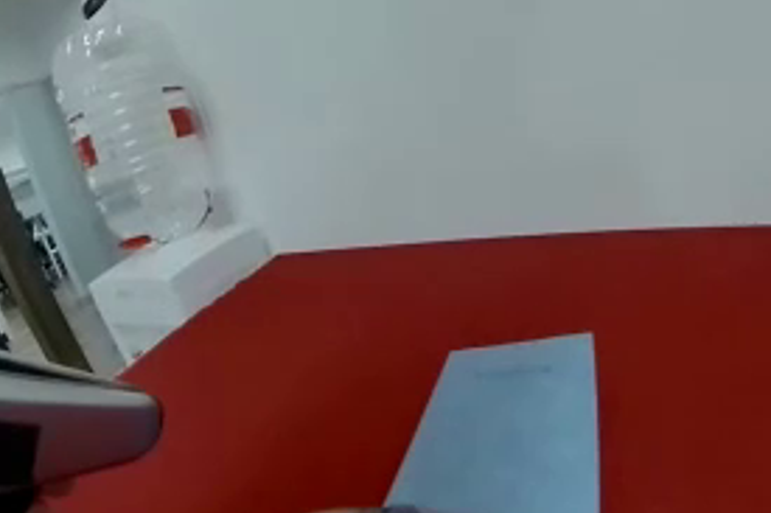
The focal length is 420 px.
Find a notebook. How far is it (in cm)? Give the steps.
Location: (511, 427)
Endpoints: (413, 440), (598, 440)
Apparent size = 598 − 413 = 185 px
Real size ≈ 15.0 cm
Distance = focal length × real size ÷ apparent size = 420 × 15.0 ÷ 185 = 34.1 cm
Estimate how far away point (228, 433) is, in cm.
42.2
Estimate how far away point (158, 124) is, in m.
0.73
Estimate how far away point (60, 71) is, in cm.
65.4
